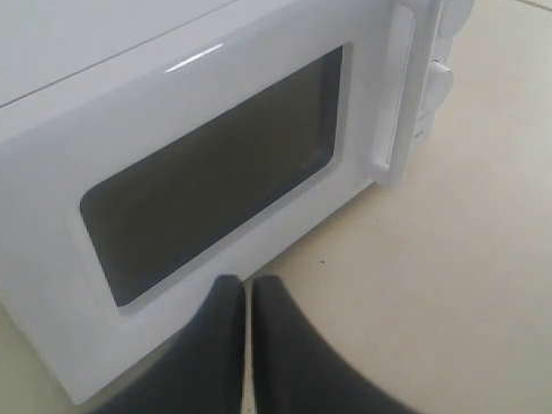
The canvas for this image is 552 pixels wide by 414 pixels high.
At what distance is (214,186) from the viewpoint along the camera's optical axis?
0.38 m

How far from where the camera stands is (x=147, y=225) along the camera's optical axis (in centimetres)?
35.0

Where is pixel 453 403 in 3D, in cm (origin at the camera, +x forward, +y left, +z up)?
(42.6, -13.1, -14.6)

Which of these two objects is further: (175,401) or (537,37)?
(537,37)

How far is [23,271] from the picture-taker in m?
0.30

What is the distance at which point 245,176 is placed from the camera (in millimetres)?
393

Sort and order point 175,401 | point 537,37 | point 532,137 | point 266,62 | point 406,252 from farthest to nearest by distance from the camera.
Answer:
1. point 537,37
2. point 532,137
3. point 406,252
4. point 266,62
5. point 175,401

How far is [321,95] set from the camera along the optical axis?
392 millimetres

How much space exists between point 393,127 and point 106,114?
261 millimetres

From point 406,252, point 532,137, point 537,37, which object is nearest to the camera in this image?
point 406,252

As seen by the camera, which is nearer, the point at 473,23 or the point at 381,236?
the point at 381,236

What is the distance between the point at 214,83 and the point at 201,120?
2.4 cm

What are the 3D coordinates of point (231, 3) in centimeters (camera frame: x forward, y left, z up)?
(32.4, 2.6, 12.0)

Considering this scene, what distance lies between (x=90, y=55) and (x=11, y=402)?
0.30 metres

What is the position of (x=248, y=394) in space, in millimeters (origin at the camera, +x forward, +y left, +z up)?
(99, 5, -33)

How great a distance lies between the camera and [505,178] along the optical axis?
587mm

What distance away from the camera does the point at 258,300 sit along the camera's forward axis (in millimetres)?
100

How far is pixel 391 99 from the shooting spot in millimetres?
438

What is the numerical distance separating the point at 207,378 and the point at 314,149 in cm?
37.0

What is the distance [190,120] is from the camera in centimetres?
31.5

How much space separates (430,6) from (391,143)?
13.2cm

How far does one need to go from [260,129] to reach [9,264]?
0.17 metres

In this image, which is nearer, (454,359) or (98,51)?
(98,51)
